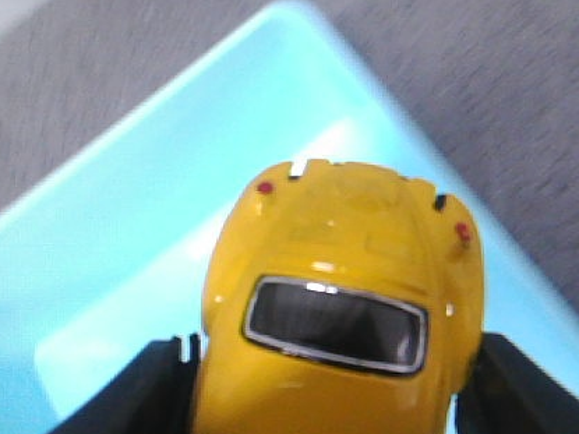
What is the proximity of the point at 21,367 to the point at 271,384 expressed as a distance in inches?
12.02

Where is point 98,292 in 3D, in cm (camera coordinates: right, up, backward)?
(-9.9, -3.9, -36.3)

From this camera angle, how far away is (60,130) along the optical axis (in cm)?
40.7

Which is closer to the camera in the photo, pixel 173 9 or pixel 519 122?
pixel 519 122

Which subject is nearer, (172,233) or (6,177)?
(172,233)

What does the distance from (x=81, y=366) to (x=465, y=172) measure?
221mm

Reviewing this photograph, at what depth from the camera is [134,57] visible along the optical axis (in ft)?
1.316

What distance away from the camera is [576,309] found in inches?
11.64

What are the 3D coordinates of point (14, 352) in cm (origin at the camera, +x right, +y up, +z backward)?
(-14.1, -7.0, -36.2)

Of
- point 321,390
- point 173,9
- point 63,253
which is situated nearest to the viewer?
point 321,390

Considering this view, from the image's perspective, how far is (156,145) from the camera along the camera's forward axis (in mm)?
284

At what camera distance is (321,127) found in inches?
13.54

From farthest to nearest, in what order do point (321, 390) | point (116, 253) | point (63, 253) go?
1. point (116, 253)
2. point (63, 253)
3. point (321, 390)

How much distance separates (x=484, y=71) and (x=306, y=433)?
0.274 meters

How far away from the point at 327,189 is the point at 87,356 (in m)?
0.288

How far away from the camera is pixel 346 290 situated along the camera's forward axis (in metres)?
0.100

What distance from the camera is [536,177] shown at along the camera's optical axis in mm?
314

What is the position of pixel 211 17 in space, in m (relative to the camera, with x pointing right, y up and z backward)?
(-0.044, 0.112, -0.391)

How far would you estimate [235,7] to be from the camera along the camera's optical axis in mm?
387

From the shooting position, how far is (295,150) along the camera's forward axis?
34.8 centimetres

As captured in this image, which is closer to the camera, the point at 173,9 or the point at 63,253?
the point at 63,253

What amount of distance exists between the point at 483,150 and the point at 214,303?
0.242 m

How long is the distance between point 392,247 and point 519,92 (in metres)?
0.249
